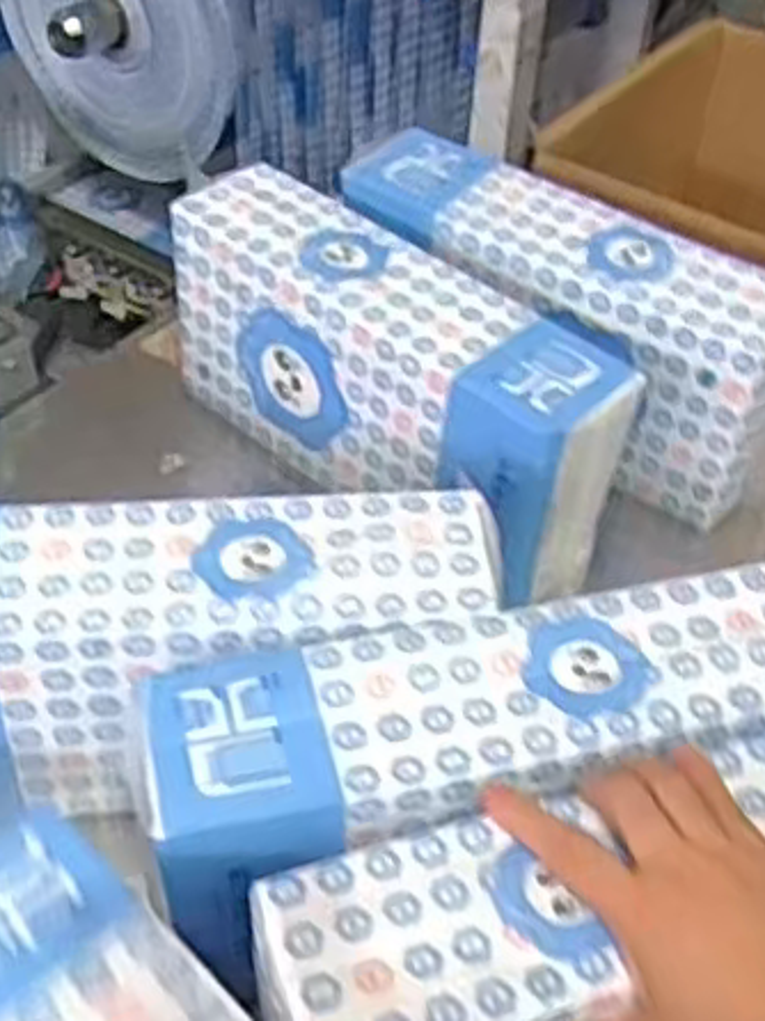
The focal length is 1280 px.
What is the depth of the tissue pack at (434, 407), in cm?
84.3
